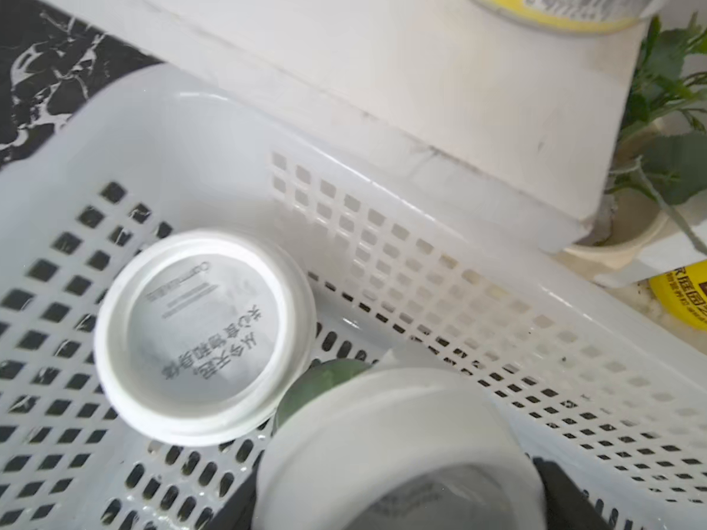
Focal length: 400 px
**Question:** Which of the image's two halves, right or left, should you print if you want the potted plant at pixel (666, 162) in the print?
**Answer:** Right.

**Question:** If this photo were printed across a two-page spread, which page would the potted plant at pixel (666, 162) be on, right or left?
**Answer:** Right.

